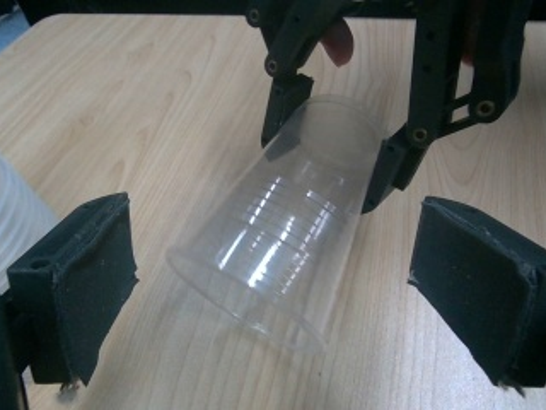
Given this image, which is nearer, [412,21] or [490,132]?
[490,132]

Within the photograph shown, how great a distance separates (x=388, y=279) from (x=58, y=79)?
34.6 cm

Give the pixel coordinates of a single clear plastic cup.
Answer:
(278, 248)

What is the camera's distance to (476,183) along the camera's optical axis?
0.745 ft

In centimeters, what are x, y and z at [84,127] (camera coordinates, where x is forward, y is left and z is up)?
(29.1, 15.6, 6.4)

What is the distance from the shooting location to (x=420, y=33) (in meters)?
0.123

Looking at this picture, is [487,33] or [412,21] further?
[412,21]

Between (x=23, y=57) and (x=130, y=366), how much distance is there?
1.244 feet

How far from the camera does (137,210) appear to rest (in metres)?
0.231

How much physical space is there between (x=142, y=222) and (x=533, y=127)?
257 millimetres

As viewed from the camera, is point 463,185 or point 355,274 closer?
point 355,274

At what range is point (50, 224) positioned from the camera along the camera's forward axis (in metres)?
0.153

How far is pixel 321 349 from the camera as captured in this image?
172 mm

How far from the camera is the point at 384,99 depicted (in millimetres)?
282

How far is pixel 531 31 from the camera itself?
0.322 metres

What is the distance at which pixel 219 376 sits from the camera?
6.54 inches

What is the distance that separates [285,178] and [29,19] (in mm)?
1384

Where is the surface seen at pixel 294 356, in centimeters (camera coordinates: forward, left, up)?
(17.1, -0.9, -6.9)
